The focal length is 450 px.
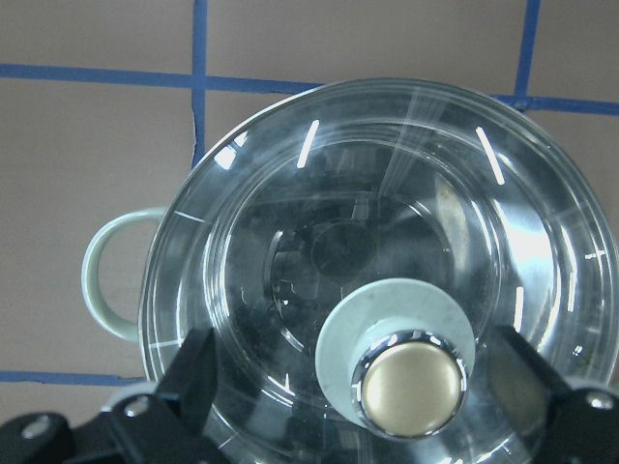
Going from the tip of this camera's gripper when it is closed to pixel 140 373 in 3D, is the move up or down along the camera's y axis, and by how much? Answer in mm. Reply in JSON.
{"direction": "down", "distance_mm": 79}

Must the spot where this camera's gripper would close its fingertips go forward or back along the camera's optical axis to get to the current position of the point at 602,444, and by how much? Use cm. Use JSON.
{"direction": "back", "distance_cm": 7.5}

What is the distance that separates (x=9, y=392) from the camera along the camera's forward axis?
0.368 metres

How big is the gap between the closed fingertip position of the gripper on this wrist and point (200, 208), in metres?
0.110

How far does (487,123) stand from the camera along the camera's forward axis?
216 millimetres

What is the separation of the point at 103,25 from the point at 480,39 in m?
0.276

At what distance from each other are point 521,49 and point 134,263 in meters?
0.340

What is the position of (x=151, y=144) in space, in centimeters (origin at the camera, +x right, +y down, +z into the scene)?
(-12.5, -6.5, 34.1)

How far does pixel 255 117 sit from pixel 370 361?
4.76 inches

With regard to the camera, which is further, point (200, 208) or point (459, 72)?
point (459, 72)

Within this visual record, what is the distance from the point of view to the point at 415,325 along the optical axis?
181 millimetres

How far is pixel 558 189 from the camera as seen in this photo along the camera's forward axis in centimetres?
21.8

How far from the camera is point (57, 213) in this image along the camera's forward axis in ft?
1.135

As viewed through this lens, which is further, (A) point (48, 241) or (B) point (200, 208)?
(A) point (48, 241)

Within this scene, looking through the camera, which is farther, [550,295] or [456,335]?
[550,295]

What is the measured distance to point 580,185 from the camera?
0.699ft

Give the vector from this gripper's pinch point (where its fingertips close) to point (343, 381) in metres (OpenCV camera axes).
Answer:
(0.000, 0.024, 0.029)

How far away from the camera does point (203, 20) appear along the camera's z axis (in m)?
0.328

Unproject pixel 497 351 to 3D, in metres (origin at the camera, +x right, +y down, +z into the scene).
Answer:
(0.054, 0.036, 0.135)

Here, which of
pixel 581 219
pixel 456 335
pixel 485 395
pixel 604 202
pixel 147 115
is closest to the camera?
pixel 456 335

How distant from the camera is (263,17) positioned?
12.96 inches

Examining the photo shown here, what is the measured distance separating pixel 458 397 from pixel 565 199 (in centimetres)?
11.3

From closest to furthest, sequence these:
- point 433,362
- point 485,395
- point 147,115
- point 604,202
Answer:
point 433,362 → point 485,395 → point 147,115 → point 604,202

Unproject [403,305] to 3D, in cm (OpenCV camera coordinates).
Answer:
(3.6, 3.1, 18.9)

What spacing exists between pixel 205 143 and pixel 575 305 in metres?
0.265

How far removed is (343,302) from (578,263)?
4.89 inches

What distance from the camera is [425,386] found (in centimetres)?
16.9
